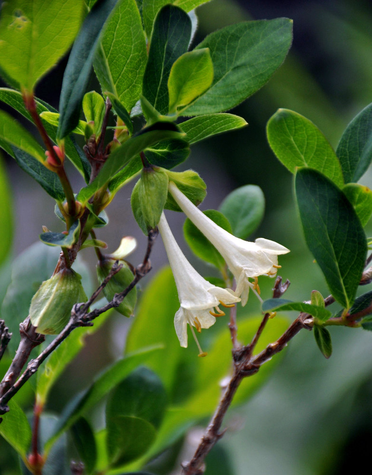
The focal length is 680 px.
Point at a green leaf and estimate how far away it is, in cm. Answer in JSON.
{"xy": [331, 232], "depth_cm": 13.7}
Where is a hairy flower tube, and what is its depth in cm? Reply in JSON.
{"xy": [193, 291], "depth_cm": 14.6}
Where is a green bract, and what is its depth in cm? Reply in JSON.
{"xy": [118, 285], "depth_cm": 15.0}
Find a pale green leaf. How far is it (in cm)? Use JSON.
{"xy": [189, 77], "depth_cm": 12.9}
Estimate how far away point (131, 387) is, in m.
0.182
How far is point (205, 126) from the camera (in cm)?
14.1
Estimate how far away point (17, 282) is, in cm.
18.9
